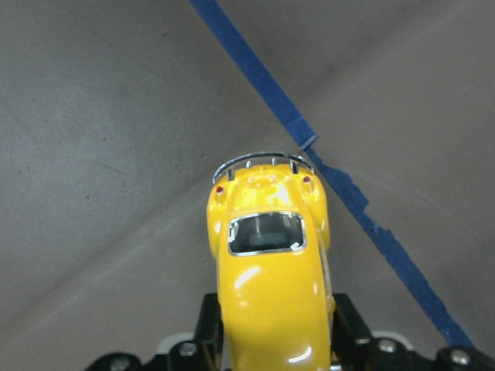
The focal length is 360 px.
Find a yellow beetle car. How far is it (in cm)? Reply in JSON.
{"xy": [268, 228], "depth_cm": 12.6}
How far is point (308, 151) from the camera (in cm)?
17.6
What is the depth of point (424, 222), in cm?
17.8
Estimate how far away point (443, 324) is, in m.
0.183
